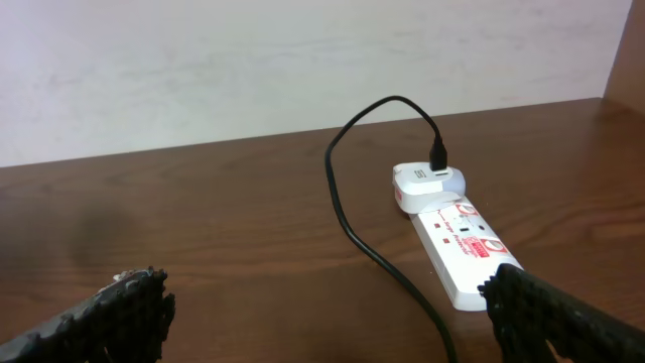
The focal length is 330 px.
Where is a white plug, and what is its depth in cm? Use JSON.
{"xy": [428, 190], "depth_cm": 33.6}
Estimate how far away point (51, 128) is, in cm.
58.7
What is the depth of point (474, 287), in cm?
26.0
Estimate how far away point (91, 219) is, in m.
0.458
